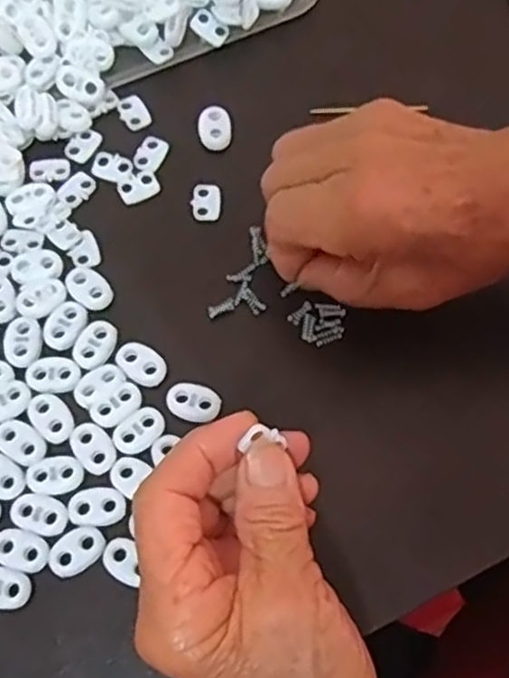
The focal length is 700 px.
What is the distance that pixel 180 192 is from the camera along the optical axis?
1.121ft

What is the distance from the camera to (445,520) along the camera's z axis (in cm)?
27.6

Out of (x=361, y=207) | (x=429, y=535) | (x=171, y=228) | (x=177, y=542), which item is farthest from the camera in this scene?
(x=171, y=228)

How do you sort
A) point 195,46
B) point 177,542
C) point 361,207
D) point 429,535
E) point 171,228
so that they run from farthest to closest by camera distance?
1. point 195,46
2. point 171,228
3. point 429,535
4. point 361,207
5. point 177,542

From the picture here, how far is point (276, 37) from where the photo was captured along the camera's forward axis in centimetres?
38.3

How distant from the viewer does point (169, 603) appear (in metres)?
0.201

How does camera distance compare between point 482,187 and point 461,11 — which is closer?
point 482,187

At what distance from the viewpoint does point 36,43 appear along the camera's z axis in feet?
1.166

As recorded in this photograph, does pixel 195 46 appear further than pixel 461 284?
Yes

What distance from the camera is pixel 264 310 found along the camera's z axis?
0.316 metres

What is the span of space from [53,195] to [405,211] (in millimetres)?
171

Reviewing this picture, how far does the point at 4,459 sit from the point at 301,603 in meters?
0.143

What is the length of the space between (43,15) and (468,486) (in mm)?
295

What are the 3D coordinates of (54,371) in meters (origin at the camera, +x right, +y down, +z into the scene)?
(-0.084, 0.014, 0.300)

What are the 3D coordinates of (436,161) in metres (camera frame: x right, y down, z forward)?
(0.064, -0.062, 0.255)

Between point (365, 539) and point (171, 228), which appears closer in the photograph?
point (365, 539)

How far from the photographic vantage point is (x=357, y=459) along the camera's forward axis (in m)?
0.289

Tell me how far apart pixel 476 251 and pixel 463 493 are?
98mm

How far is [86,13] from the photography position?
14.09 inches

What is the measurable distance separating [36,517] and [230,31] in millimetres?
255

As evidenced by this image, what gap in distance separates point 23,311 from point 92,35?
5.60 inches

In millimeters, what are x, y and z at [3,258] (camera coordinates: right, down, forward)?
(-112, -35, 323)

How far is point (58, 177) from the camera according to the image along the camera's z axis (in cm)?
34.3
